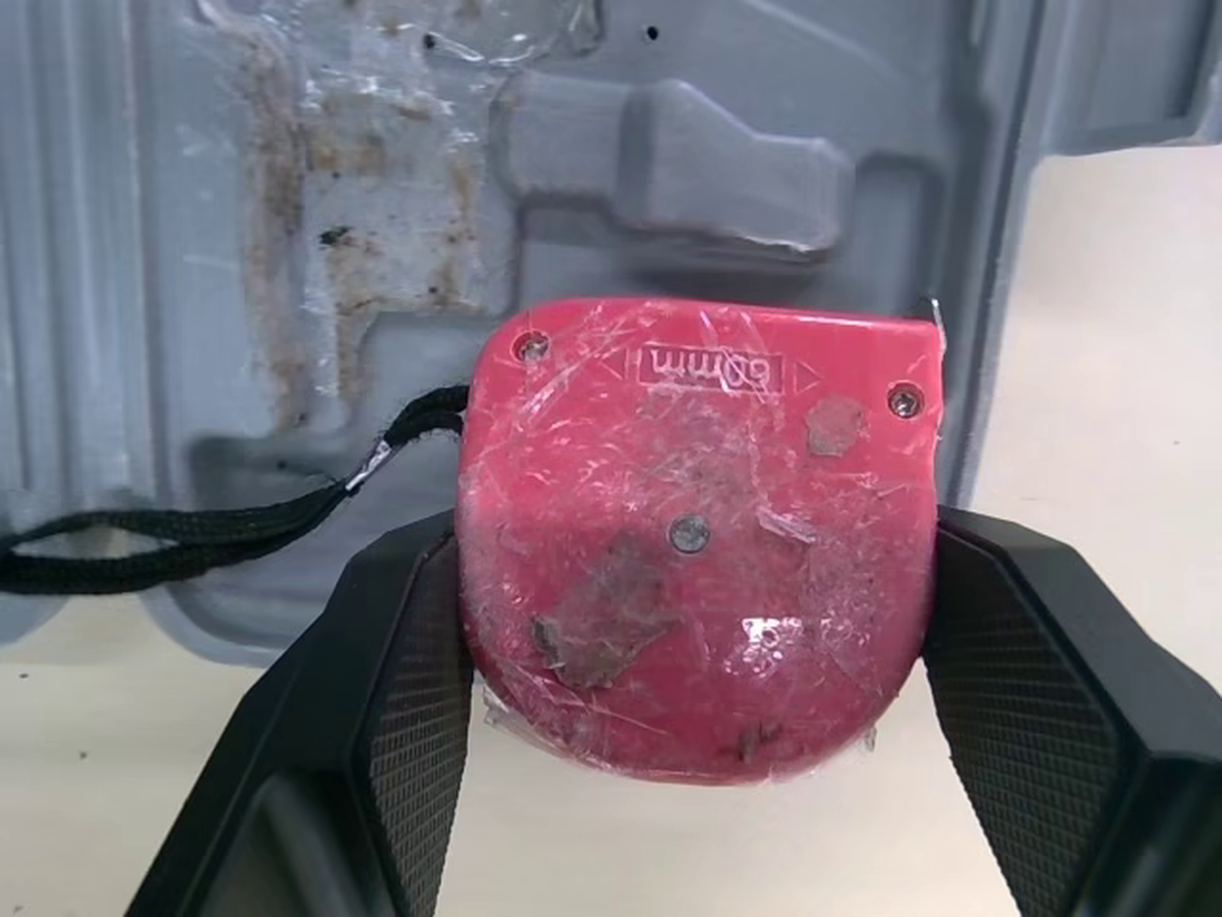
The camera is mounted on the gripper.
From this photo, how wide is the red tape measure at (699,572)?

55mm.

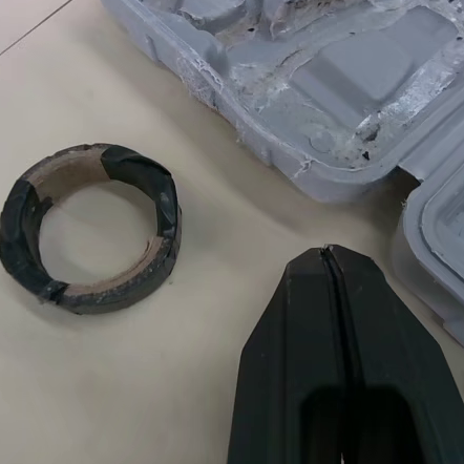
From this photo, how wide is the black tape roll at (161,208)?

46mm.

